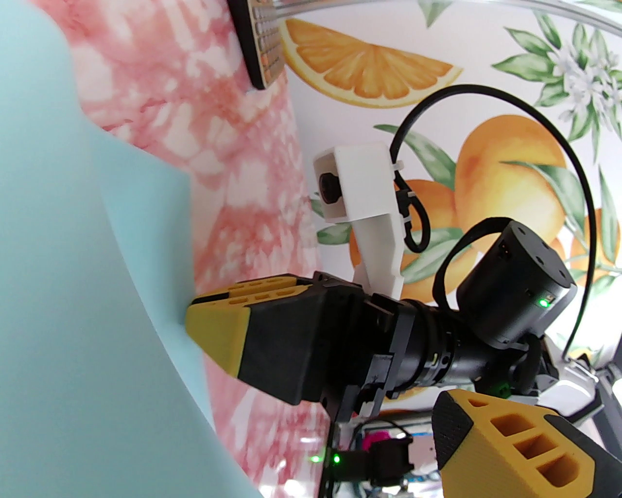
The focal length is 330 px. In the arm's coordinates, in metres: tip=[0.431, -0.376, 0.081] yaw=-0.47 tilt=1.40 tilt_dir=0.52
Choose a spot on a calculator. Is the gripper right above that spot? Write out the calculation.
Calculator: pixel (255, 21)
Where the gripper would land: (115, 389)
Offset right in the image ≈ 0.014 m
Offset up in the image ≈ 0.334 m
Image right, in the arm's axes = (cos(yaw), sin(yaw)) = (cos(-0.47), sin(-0.47)) = (0.892, -0.453)
Image up, in the arm's axes = (-sin(yaw), cos(yaw)) = (0.453, 0.892)
Move = offset right * image right + offset up * image up = 0.014 * (0.892, -0.453) + 0.334 * (0.453, 0.892) = (0.164, 0.292) m
Target = tip + move = (0.431, -0.376) + (0.164, 0.292) = (0.595, -0.084) m
Distance to move = sqrt(0.164^2 + 0.292^2) = 0.335 m
Lined up (within 0.02 m)? 0.335 >= 0.02, so no
